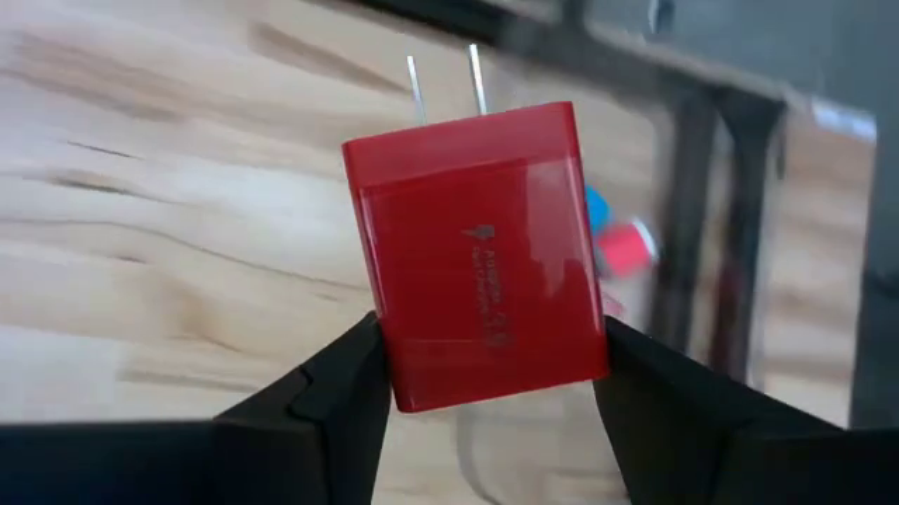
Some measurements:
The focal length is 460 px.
For this image, determine the depth of the red plug charger at 471,246. I need it in cm. Around 8.6 centimeters
Tell me how wide the red plug charger at 471,246 is. I need it in cm. Around 4.3 centimeters
